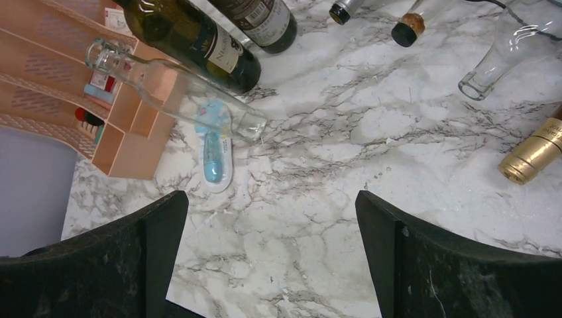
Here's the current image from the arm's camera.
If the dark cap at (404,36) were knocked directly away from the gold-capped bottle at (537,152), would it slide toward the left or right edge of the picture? left
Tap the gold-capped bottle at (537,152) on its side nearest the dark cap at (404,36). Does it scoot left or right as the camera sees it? right
